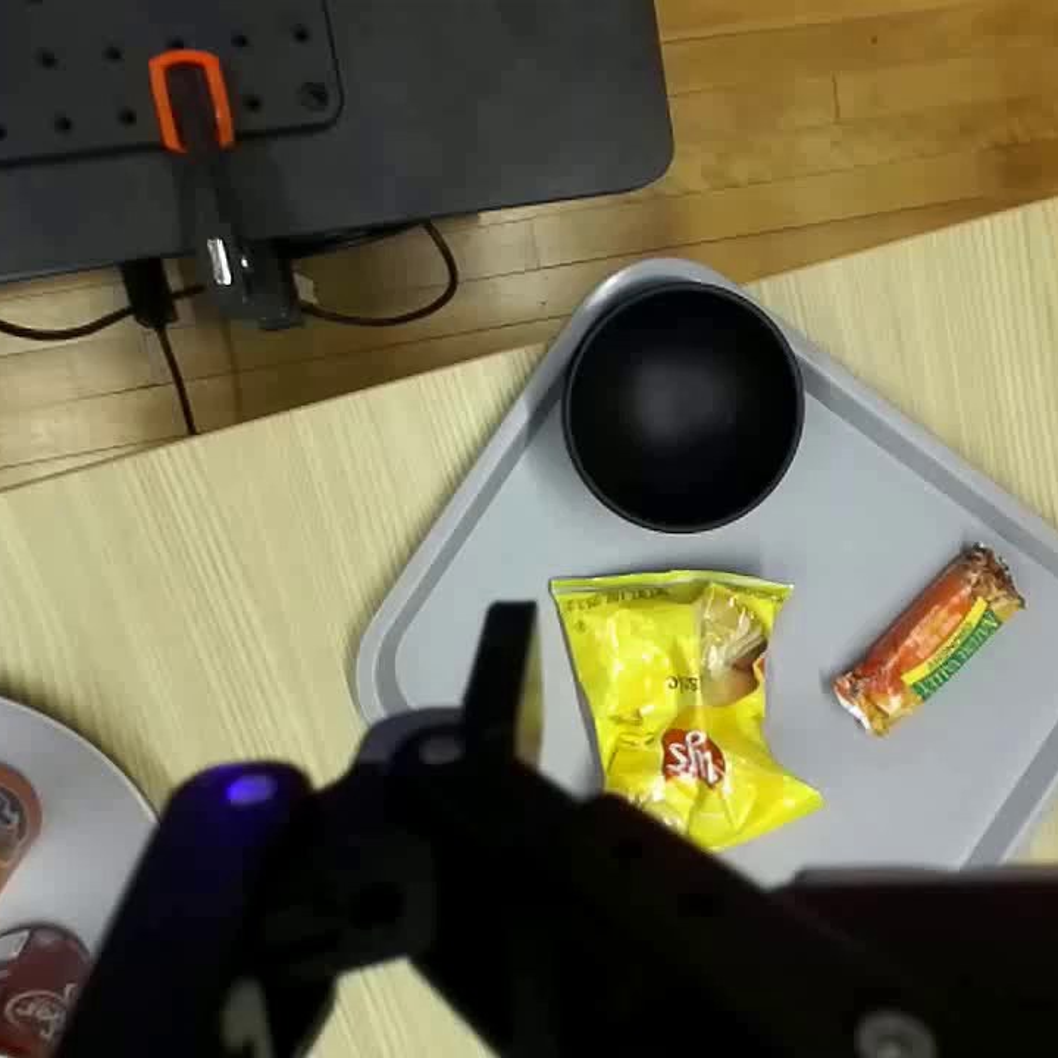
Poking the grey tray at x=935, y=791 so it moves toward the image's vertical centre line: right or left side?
Right
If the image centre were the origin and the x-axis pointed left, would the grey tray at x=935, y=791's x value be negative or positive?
Negative
